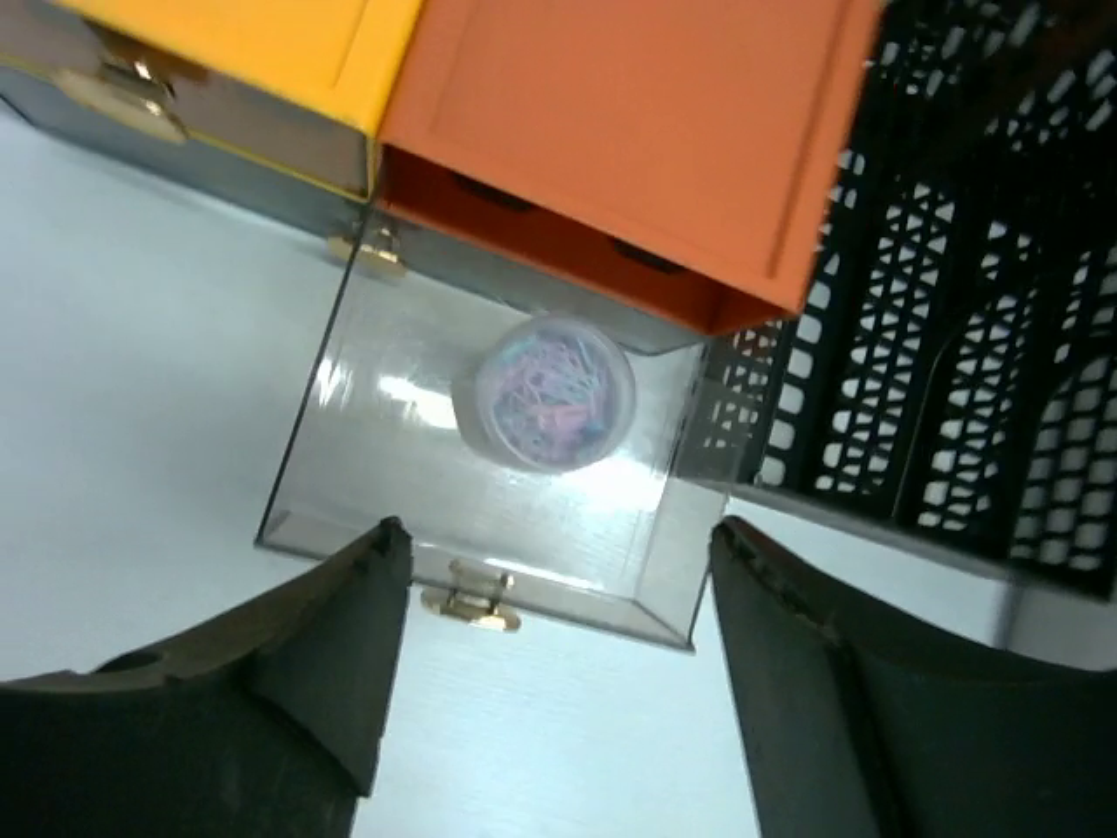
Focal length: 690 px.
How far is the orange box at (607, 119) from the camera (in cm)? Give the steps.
Physical span ~ 16.0 cm
Edges: (403, 66), (831, 178)
Span in the image = sqrt((831 - 403)**2 + (178 - 66)**2) = 442 px
Depth = focal length * physical span / span in the image = 690 * 16.0 / 442 = 25.0 cm
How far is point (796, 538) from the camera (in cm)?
43.0
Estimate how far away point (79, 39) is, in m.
0.211
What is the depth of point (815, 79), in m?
0.263
